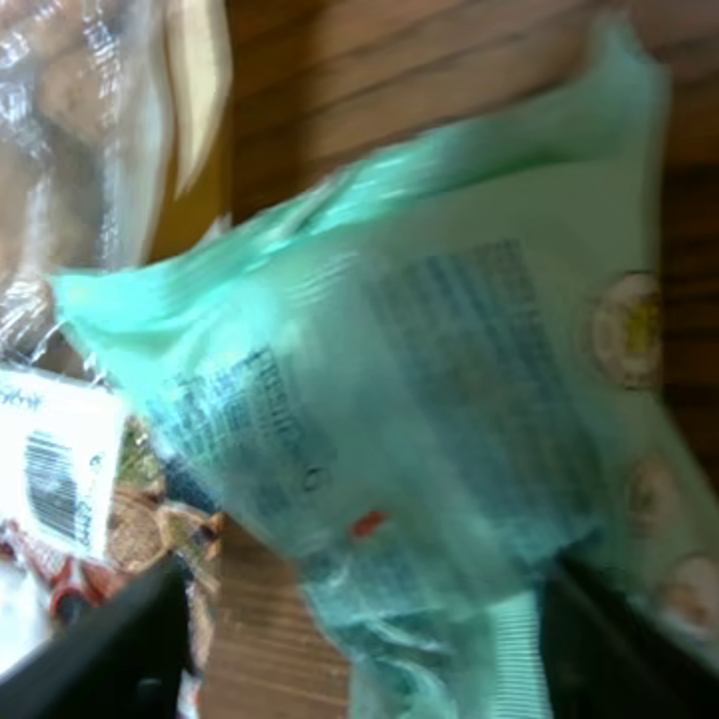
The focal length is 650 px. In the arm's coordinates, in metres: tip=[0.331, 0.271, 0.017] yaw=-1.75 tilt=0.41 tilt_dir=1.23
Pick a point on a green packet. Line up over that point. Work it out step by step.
Green packet: at (384, 358)
Spot straight below the gripper: (362, 593)
Error right in the picture ≈ 0.005 m
Error up in the picture ≈ 0.040 m
Picture right, in the arm's axes = (cos(yaw), sin(yaw)) = (cos(-1.75), sin(-1.75)) = (-0.178, -0.984)
Picture up, in the arm's axes = (-sin(yaw), cos(yaw)) = (0.984, -0.178)
Move = error right × picture right + error up × picture up = 0.005 × (-0.178, -0.984) + 0.040 × (0.984, -0.178) = (0.038, -0.012) m
Goal = tip + move = (0.331, 0.271) + (0.038, -0.012) = (0.369, 0.259) m
Distance to move = √(0.038² + (-0.012)²) = 0.040 m
Already lined up (within 0.02 m)? 0.040 ≥ 0.02, so no
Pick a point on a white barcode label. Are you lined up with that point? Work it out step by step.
White barcode label: at (16, 428)
Spot straight below the gripper: (362, 593)
Error right in the picture ≈ -0.072 m
Error up in the picture ≈ 0.010 m
Picture right, in the arm's axes = (cos(yaw), sin(yaw)) = (cos(-1.75), sin(-1.75)) = (-0.178, -0.984)
Picture up, in the arm's axes = (-sin(yaw), cos(yaw)) = (0.984, -0.178)
Move = error right × picture right + error up × picture up = -0.072 × (-0.178, -0.984) + 0.010 × (0.984, -0.178) = (0.023, 0.069) m
Goal = tip + move = (0.331, 0.271) + (0.023, 0.069) = (0.354, 0.340) m
Distance to move = √(0.023² + 0.069²) = 0.073 m
Lined up (within 0.02 m)? 0.073 ≥ 0.02, so no
